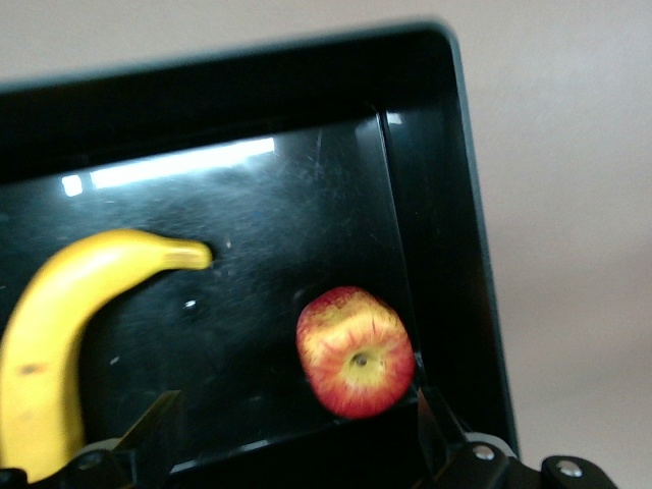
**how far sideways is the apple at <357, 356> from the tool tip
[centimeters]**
2.6 cm right or so.

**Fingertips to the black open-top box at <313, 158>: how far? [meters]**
0.155 m.

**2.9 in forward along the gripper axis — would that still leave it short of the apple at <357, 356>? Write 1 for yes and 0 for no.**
0

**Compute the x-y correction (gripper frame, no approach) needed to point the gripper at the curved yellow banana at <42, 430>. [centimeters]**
Move the gripper 15.0 cm left and 4.4 cm down.

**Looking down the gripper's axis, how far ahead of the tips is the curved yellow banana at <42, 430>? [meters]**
0.051 m along the approach axis.

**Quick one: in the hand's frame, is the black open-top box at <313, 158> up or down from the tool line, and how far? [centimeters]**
The gripper's vertical error to the black open-top box at <313, 158>, expressed in its own frame, is 11.3 cm up.

